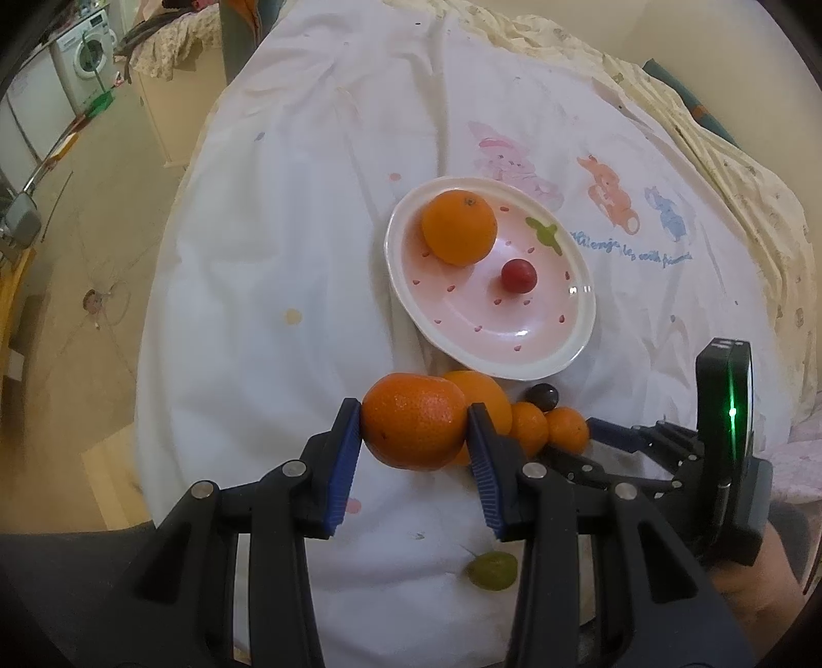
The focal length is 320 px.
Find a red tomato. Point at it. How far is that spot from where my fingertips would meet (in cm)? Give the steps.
Where the fingertips would meet: at (412, 412), depth ≈ 13.1 cm
Red tomato: at (518, 275), depth ≈ 25.4 cm
Ahead = object depth − fingertip depth = 25.4 − 13.1 = 12.3 cm
Right of the fingertips ≈ 8.9 cm
Down from the fingertips ≈ -8.1 cm
Total distance = √(ahead² + right² + down²) = √(12.3² + 8.9² + (-8.1)²) = 17.2 cm
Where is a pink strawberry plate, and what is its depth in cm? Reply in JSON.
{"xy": [565, 354], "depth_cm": 23.8}
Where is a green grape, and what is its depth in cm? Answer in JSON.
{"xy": [490, 570], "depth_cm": 15.1}
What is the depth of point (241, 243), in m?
0.199
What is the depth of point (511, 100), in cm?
39.2
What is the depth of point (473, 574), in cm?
15.4
